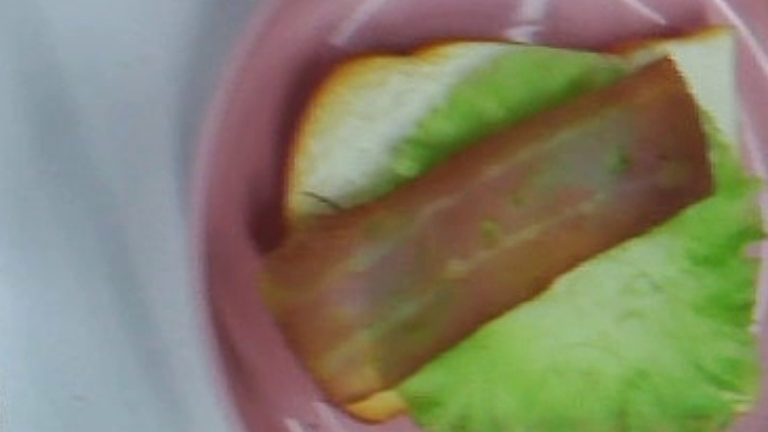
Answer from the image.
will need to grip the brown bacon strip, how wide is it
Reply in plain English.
1.6 in, roughly.

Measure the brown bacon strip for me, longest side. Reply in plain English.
Approximately 4.8 in.

